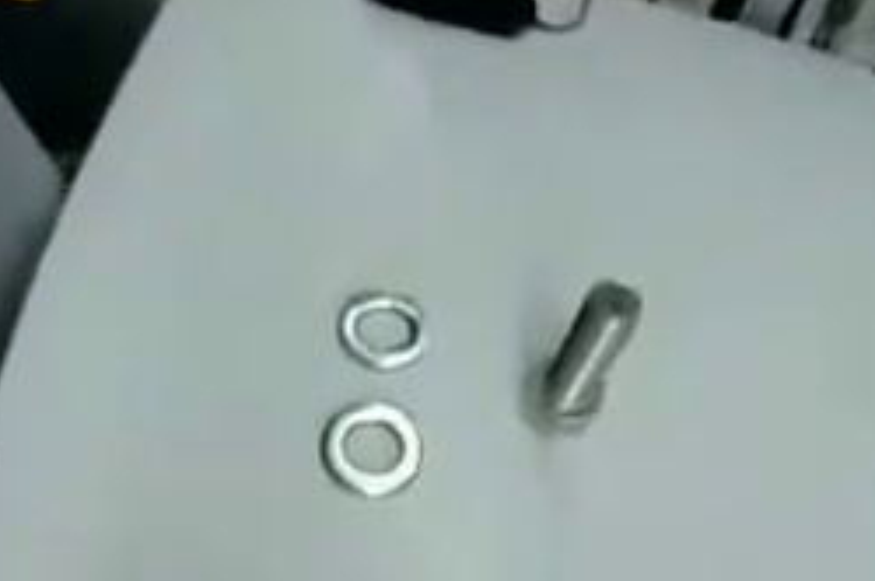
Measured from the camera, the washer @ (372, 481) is 259 millimeters away.
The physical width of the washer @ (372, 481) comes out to 35 millimeters.
